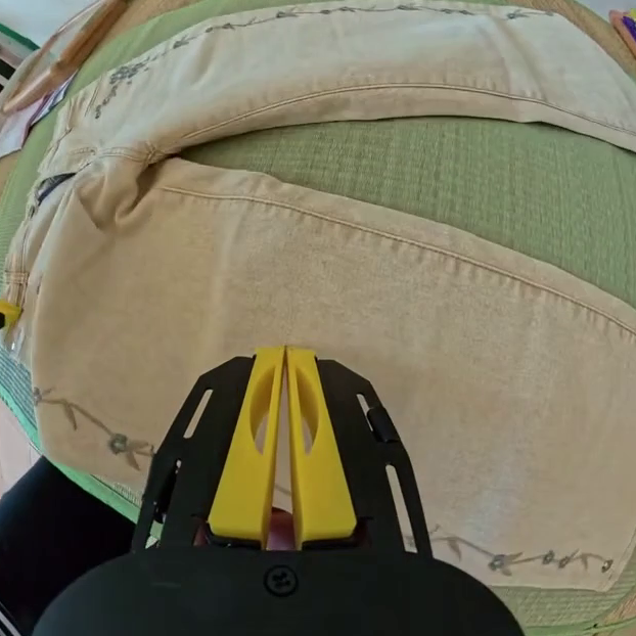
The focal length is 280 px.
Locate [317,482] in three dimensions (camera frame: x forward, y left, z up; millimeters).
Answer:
(64, -1, -41)

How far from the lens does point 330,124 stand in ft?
0.512

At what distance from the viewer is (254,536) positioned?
0.050 m

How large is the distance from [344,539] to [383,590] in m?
0.017

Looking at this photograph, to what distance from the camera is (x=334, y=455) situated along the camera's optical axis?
71 millimetres

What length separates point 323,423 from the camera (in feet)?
0.264

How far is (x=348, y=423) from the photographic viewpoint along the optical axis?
3.21 inches

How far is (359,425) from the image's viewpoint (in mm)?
81

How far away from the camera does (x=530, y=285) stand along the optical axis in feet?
0.404

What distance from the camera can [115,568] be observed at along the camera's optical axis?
0.105 feet

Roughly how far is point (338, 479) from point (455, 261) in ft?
0.372

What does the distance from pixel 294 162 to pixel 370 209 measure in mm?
56

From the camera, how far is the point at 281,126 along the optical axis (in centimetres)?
16.2

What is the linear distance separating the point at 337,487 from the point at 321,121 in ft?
0.615

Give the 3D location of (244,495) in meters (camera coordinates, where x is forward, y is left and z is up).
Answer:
(0.058, 0.017, -0.042)

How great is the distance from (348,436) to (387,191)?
12.5 centimetres

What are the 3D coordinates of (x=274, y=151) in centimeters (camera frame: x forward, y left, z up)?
(16.2, 2.4, 10.3)
